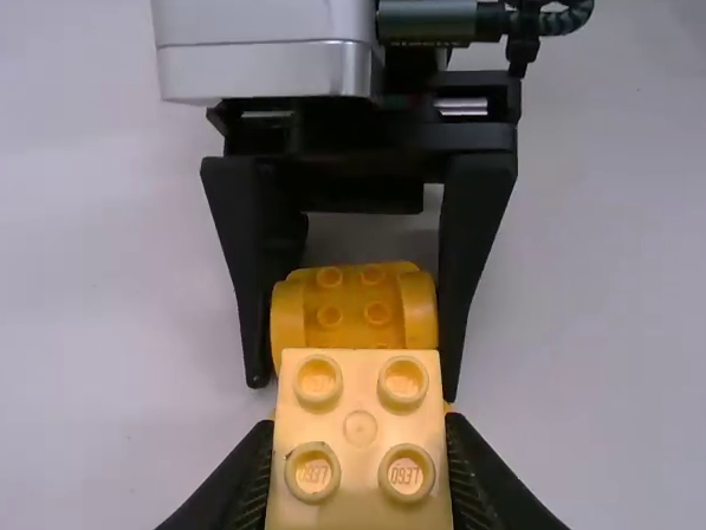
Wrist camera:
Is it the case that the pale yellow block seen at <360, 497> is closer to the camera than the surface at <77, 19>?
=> Yes
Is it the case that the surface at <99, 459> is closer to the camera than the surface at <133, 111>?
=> Yes
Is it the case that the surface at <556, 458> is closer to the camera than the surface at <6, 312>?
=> Yes
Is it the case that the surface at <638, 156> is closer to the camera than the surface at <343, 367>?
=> No
